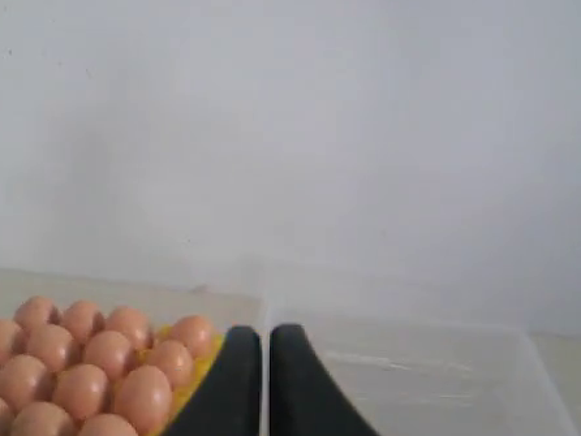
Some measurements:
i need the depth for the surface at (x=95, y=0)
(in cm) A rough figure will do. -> 65
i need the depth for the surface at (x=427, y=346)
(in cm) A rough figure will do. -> 65
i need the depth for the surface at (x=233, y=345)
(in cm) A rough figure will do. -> 11
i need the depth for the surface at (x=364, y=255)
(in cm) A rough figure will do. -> 72
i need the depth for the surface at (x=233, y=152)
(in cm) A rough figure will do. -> 69
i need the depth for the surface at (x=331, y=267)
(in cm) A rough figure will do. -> 73
